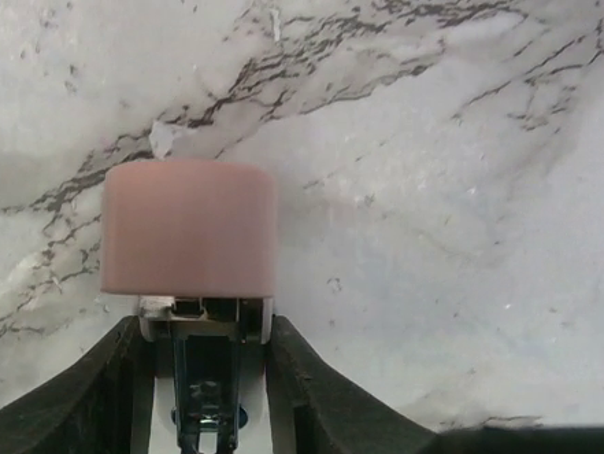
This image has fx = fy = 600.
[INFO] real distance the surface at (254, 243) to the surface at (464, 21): 6.5 centimeters
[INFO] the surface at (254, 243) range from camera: 12.3 centimeters
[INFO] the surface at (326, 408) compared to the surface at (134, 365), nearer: the surface at (326, 408)
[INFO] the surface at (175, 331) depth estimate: 13.0 centimeters
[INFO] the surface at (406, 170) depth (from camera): 14.2 centimeters
